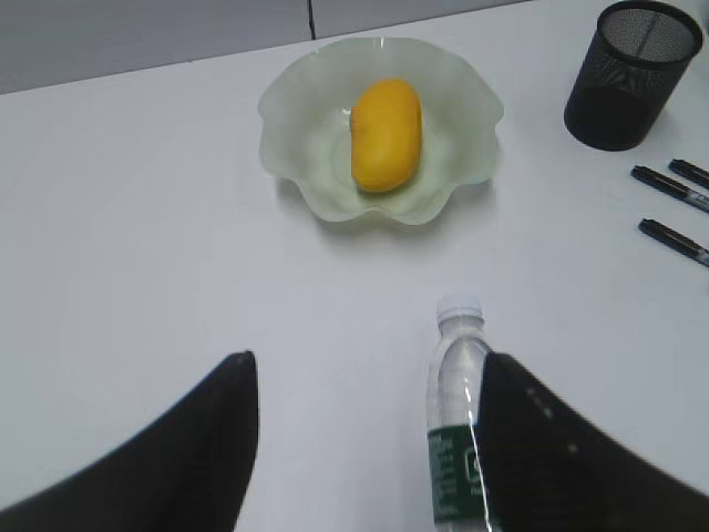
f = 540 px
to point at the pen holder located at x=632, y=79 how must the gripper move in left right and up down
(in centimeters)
21.6 centimeters to the right and 4.0 centimeters up
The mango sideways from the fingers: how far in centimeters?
2.2 centimeters to the right
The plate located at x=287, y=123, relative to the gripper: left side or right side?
left
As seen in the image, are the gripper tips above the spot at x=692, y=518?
yes
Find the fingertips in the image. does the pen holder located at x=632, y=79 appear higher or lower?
higher
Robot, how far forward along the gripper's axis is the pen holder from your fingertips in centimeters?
35.6 centimeters
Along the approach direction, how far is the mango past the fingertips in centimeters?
36.0 centimeters
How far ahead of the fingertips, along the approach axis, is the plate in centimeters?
39.8 centimeters
